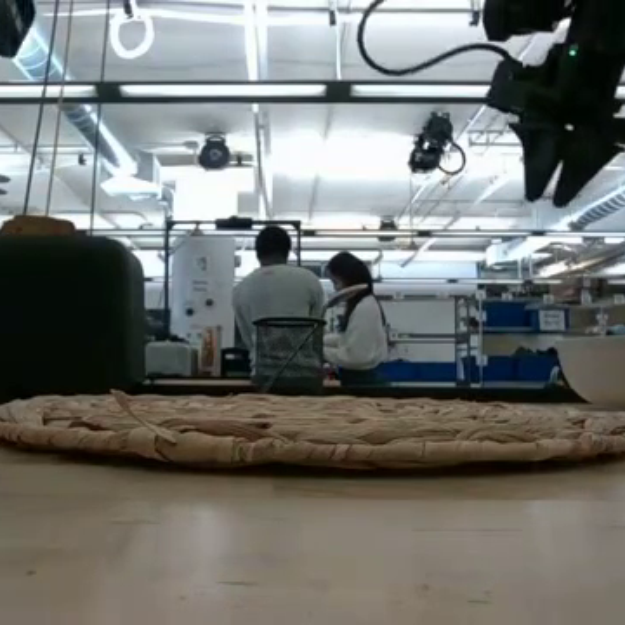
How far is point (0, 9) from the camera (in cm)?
43.8
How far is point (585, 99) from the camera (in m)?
0.497
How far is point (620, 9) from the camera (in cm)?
48.2
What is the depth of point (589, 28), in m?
0.493
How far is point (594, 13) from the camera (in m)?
0.490
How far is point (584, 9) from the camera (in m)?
0.497
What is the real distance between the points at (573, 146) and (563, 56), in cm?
8.9
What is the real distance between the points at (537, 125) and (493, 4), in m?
0.132
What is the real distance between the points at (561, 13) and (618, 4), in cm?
4.9
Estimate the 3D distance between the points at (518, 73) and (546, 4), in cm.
6.0
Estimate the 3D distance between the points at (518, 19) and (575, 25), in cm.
5.2
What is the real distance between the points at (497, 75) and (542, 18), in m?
0.060
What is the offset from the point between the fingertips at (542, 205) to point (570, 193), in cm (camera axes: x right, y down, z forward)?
2.5, -1.1, -0.4
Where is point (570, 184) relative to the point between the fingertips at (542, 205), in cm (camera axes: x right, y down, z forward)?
2.6, -2.0, -0.2
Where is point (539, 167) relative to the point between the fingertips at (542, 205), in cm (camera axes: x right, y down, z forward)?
-1.9, -2.9, -3.2
